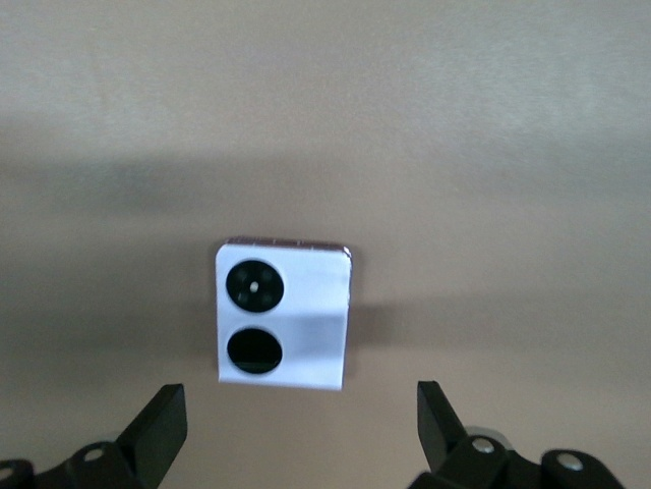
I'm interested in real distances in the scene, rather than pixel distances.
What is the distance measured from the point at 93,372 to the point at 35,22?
0.20m

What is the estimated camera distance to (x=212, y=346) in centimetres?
23.7

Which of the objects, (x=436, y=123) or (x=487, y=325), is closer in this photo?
(x=436, y=123)

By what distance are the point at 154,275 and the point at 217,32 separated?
135 millimetres

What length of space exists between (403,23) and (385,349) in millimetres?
175

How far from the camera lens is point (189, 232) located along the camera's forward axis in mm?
220

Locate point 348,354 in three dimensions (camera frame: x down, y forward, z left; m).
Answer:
(0.065, 0.236, -0.012)

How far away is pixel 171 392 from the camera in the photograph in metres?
0.14

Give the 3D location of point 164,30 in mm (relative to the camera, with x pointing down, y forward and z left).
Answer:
(-107, 193, 81)

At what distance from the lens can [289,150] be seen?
0.677ft

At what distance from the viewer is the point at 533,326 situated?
0.23m

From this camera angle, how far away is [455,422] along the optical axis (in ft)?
0.39

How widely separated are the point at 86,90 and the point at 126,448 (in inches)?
7.02

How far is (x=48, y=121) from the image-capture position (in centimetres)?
20.6

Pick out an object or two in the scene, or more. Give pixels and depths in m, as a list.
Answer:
- pale lavender phone (305,307): 0.214 m

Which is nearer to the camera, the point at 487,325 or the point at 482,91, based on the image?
the point at 482,91

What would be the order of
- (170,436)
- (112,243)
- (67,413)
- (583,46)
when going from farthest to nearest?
(67,413) → (112,243) → (583,46) → (170,436)

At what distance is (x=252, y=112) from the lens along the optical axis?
0.663 feet
